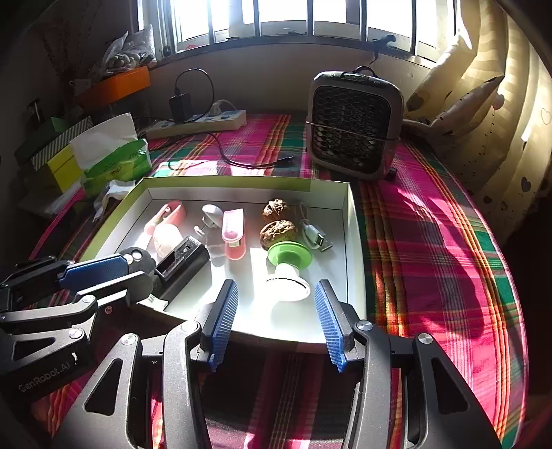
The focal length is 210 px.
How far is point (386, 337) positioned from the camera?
0.223 feet

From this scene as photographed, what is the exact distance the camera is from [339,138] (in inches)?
8.97

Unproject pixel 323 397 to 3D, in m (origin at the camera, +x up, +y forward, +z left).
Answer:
(-0.105, 0.102, -0.031)

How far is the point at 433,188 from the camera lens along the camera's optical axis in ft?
0.814

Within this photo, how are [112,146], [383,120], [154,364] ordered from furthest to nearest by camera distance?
[112,146] > [383,120] > [154,364]

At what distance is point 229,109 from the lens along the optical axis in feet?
1.512

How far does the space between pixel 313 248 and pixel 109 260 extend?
165mm

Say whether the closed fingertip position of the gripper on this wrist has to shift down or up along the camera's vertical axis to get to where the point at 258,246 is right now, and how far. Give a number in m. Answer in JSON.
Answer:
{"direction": "up", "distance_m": 0.024}

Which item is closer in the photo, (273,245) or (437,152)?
(273,245)

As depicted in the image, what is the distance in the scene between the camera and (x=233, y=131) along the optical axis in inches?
15.72

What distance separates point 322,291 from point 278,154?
24.7cm

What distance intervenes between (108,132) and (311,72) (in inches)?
18.75

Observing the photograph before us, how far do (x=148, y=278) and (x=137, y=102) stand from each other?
676 millimetres

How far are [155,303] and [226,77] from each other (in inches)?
22.90

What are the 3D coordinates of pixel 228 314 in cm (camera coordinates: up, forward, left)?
(-4.0, 9.7, 2.2)

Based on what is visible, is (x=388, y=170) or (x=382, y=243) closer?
(x=382, y=243)

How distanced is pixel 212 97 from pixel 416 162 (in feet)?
1.789

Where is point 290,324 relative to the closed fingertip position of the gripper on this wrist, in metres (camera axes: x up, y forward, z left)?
(-0.028, 0.009, -0.010)

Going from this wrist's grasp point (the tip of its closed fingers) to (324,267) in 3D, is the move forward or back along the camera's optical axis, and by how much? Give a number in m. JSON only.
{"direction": "forward", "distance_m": 0.039}

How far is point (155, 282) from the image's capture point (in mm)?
138

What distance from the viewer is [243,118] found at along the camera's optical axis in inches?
16.72

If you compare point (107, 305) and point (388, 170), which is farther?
point (388, 170)

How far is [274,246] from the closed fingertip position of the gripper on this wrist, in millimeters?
35

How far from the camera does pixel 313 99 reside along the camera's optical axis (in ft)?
0.706

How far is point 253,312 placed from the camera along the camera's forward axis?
14.6 cm

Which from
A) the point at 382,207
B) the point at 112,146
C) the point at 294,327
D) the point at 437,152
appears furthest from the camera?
the point at 437,152

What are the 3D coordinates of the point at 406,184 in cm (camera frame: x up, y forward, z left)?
(6.8, 25.5, -18.9)
